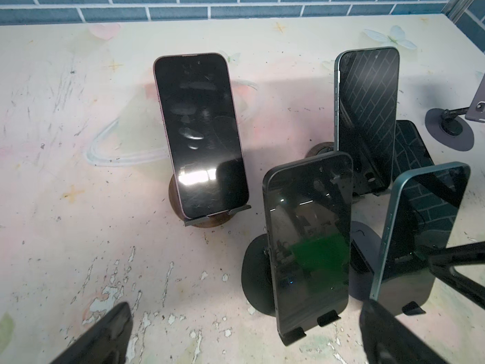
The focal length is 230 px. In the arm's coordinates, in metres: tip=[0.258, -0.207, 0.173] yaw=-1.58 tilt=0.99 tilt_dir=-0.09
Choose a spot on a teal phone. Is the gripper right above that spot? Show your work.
Teal phone: at (428, 189)
Spot straight below the gripper: (220, 316)
Offset right in the picture ~ 0.148 m
Offset up in the picture ~ 0.076 m
Picture right, in the arm's axes = (cos(yaw), sin(yaw)) = (cos(-1.58), sin(-1.58)) = (-0.009, -1.000)
Picture up, in the arm's axes = (-sin(yaw), cos(yaw)) = (1.000, -0.009)
Move = offset right * picture right + offset up * picture up = 0.148 * (-0.009, -1.000) + 0.076 * (1.000, -0.009) = (0.075, -0.149) m
Goal = tip + move = (0.258, -0.207) + (0.075, -0.149) = (0.333, -0.356) m
Length of the move = sqrt(0.075**2 + (-0.149)**2) = 0.167 m
Lined up (within 0.02 m)? 0.167 >= 0.02, so no
